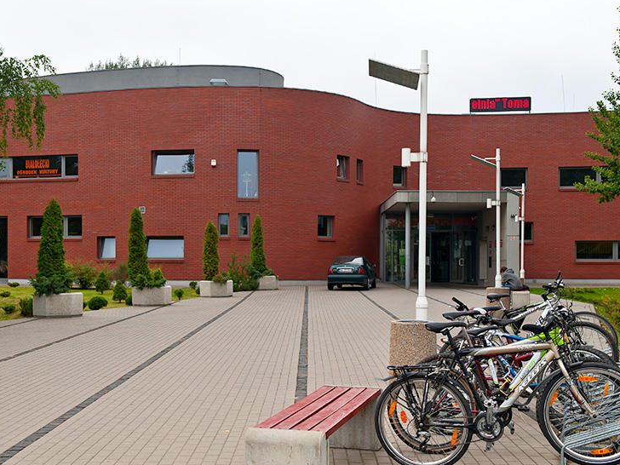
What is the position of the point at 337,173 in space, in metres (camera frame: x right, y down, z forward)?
(1.45, -3.12, 34.91)

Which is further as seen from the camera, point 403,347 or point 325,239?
point 325,239

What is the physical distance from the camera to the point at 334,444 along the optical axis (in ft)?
18.1

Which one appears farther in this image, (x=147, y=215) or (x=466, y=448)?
(x=147, y=215)

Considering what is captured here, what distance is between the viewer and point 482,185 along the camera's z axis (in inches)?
1511

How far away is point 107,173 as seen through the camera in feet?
109

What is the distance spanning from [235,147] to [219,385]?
83.2 ft

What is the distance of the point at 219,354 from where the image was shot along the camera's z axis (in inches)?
413

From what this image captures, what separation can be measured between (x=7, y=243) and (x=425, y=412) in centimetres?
3371

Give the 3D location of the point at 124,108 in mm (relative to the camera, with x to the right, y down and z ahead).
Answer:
(-9353, -6258, 33031)

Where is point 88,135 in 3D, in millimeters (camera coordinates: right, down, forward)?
(-11348, -4946, 33389)

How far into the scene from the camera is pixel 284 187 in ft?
107

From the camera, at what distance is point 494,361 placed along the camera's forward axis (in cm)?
566

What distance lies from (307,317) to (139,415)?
10.4 metres

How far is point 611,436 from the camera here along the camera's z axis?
484 centimetres

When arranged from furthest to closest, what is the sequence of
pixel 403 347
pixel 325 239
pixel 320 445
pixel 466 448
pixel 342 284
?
1. pixel 325 239
2. pixel 342 284
3. pixel 403 347
4. pixel 466 448
5. pixel 320 445

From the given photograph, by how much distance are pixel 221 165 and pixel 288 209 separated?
3.95 meters

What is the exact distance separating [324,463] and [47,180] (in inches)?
1304

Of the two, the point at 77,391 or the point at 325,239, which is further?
the point at 325,239

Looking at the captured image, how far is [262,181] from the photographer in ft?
107

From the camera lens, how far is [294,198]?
3288 centimetres

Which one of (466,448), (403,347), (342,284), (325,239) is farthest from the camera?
(325,239)

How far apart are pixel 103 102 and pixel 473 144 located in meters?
20.5
